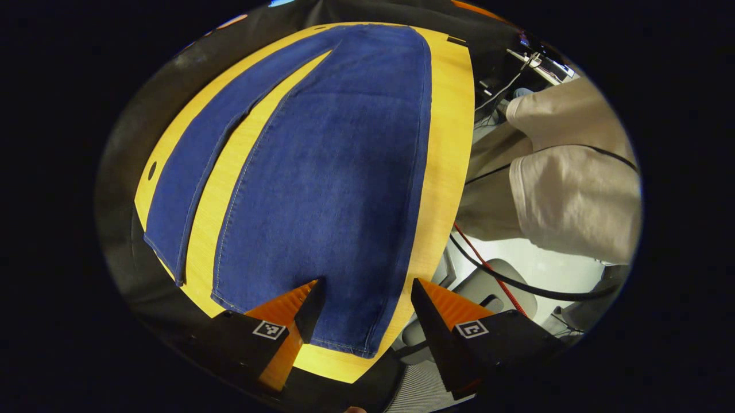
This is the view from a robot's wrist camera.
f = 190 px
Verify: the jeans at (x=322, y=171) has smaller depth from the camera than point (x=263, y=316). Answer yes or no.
no
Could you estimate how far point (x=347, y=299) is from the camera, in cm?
13 cm
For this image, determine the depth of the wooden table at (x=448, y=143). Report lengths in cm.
15 cm
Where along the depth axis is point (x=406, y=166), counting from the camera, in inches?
6 in
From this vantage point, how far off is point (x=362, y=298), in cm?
13 cm
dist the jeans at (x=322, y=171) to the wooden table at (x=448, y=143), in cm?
12 cm
